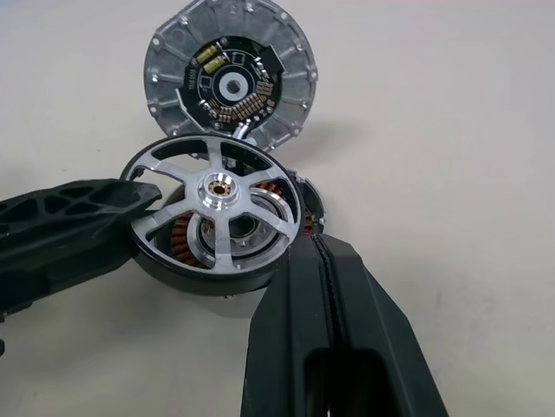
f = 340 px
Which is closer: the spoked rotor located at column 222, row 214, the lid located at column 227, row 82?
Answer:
the spoked rotor
